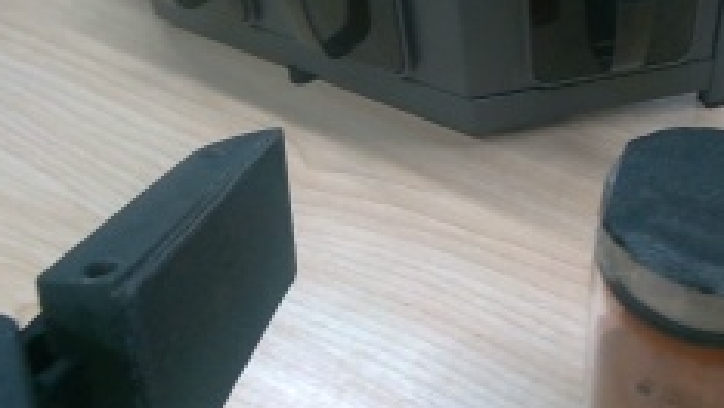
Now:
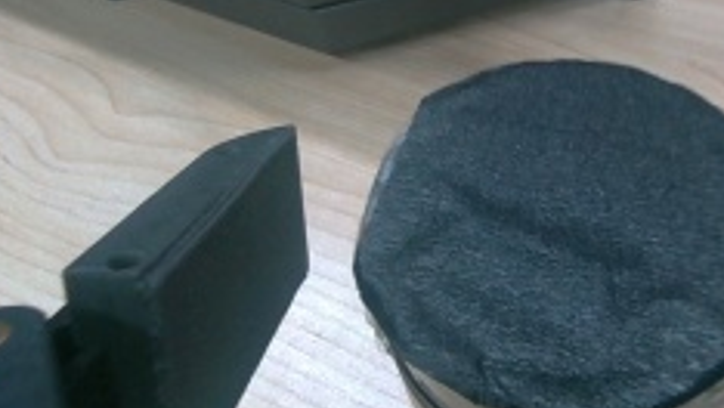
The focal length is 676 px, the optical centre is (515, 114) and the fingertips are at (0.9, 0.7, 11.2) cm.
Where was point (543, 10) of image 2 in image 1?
[636, 113]
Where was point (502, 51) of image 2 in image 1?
[606, 142]
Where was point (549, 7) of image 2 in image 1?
[640, 111]
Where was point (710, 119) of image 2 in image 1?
out of view
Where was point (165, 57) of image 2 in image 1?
[341, 130]
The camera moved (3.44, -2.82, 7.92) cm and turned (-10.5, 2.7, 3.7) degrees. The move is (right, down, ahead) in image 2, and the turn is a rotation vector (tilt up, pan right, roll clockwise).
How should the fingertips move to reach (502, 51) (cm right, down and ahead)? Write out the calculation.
In image 1: (606, 142)
Lens distortion: small
Corrected for the turn = (606, 142) rotated by (10.5, -2.7, -3.7) degrees = (572, 13)
Disparity in x = 572 - 502 = 70 px
Pixels from centre = 572 - 515 = 57 px
Depth = (focal length * move right - pixels from centre * move ahead) / disparity = (676 * 3.44 - 57 * 7.92) / 70 = (2325.44 - 451.44) / 70 = 1874 / 70 = 26.8 cm
Right of the camera = (x - centre x) * depth / focal length = (502 - 515) * 26.8 / 676 = -0.5 cm
Down from the camera = (y - centre y) * depth / focal length = (51 - 114) * 26.8 / 676 = -2.5 cm
Offset = (right, down, depth) - fingertips = (-0.5, -2.5, 26.8) - (0.9, 0.7, 11.2) = (-1.4, -3.2, 15.6) cm
Would the fingertips close on that exact spot? no
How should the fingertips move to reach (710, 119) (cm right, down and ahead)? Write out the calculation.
In image 1: out of view, so can't triangulate
Depth: about 12.9 cm
Right of the camera = (x - centre x) * depth / focal length = (710 - 515) * 12.9 / 676 = 3.7 cm
Down from the camera = (y - centre y) * depth / focal length = (119 - 114) * 12.9 / 676 = 0.1 cm
Offset = (right, down, depth) - fingertips = (3.7, 0.1, 12.9) - (0.9, 0.7, 11.2) = (2.8, -0.6, 1.7) cm
Would the fingertips close on that exact spot? no
